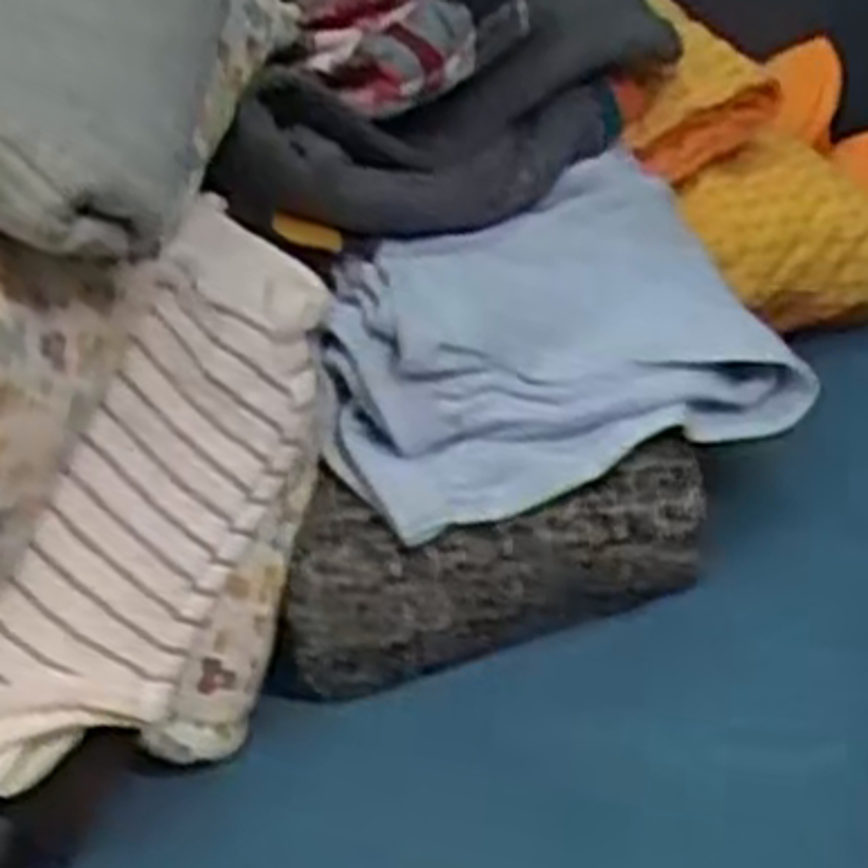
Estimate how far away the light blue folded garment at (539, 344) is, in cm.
59.5
